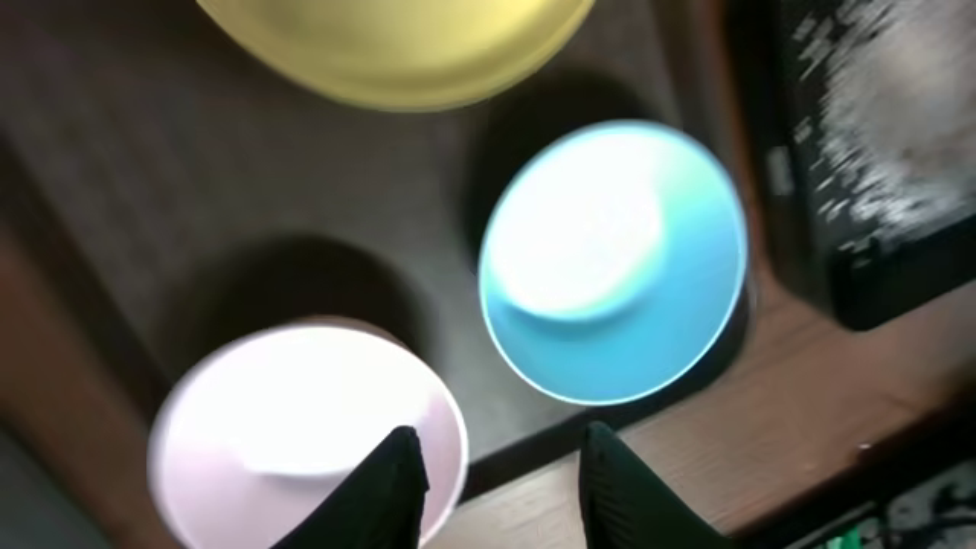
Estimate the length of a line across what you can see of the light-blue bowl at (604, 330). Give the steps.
Actual span ≈ 12.2 cm
Opposite edges: (531, 385), (693, 141)
Apparent span = sqrt((693 - 531)^2 + (385 - 141)^2) = 293 px
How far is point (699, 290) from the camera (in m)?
0.233
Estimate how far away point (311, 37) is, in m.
0.200
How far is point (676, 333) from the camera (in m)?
0.236
